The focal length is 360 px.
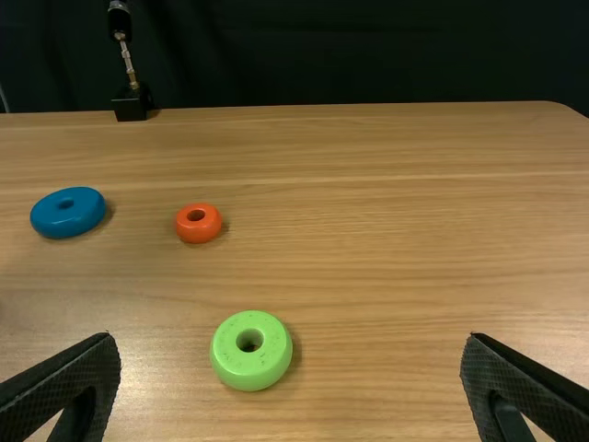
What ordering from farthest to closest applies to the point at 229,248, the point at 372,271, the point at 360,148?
1. the point at 360,148
2. the point at 229,248
3. the point at 372,271

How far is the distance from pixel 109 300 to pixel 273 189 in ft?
0.649

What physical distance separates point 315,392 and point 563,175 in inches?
15.52

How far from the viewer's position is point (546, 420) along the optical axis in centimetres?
6.4

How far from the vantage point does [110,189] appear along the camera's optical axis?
16.00 inches

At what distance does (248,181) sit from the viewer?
412mm

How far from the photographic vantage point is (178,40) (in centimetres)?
64.0

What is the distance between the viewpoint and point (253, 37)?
63.2cm

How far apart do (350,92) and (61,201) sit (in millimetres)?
525

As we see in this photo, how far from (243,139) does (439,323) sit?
0.348m

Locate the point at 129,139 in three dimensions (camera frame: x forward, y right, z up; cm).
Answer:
(50.5, -22.6, 11.8)

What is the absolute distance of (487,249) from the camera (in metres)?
0.319

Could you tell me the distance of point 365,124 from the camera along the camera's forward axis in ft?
1.729

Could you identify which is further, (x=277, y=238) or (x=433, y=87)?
(x=433, y=87)

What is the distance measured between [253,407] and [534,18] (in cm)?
73.4

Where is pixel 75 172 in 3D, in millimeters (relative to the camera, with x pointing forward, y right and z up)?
(436, -262, 62)

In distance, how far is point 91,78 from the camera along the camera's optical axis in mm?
660

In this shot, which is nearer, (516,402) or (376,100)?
(516,402)

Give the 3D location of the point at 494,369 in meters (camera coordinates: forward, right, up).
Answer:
(0.079, 0.046, -0.033)

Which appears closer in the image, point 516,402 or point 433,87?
point 516,402

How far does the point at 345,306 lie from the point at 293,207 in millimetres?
132

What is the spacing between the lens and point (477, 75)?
65.1 cm

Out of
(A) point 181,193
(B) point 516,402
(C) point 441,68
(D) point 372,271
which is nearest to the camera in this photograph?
(B) point 516,402
